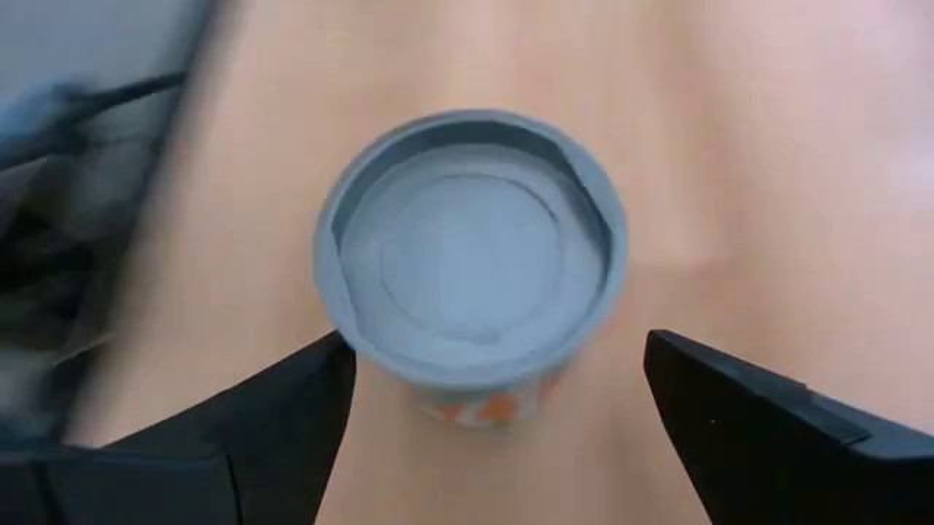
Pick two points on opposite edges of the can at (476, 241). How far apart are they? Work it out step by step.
Real size ≈ 5.8 cm
Opposite edges: (389, 371), (553, 128)
Size in the image = √((553 - 389)² + (371 - 128)²) = 293 px
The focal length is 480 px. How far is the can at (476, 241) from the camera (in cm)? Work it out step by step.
Depth = focal length · real size / size in the image = 480 · 5.8 / 293 = 9.5 cm
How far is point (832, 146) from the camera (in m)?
0.161
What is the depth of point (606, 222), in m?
0.091
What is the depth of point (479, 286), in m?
0.089
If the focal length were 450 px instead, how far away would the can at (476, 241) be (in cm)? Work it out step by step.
Depth = focal length · real size / size in the image = 450 · 5.8 / 293 = 8.9 cm
